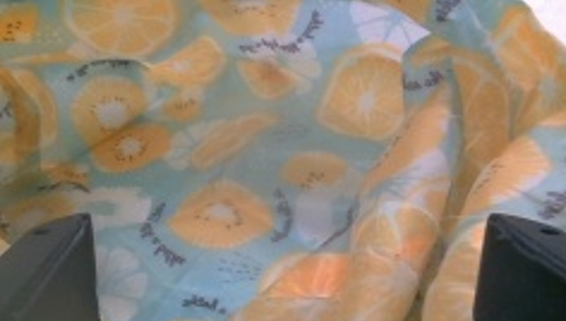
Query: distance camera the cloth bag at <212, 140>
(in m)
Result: 0.228 metres
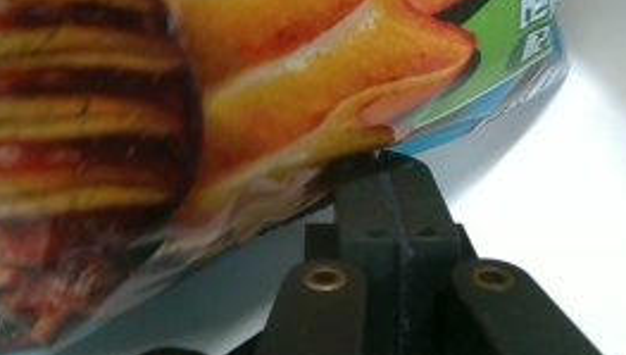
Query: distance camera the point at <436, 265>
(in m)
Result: 0.078 metres
